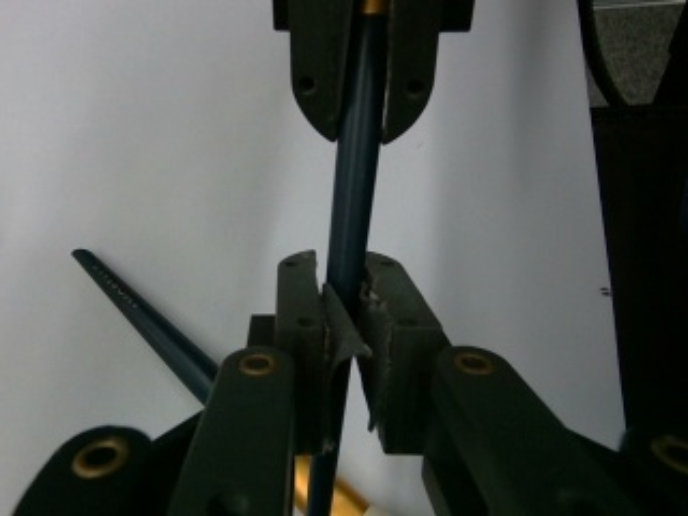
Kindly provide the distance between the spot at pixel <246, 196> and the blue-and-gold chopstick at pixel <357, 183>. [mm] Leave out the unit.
122

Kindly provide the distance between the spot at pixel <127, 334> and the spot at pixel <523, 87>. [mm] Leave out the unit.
190

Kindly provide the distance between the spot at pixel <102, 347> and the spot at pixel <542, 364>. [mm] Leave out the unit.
158

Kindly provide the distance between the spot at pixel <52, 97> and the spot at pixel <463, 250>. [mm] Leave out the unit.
222

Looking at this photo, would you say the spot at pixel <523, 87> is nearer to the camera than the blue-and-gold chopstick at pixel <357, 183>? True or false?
False.

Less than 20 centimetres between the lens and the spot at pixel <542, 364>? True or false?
True.

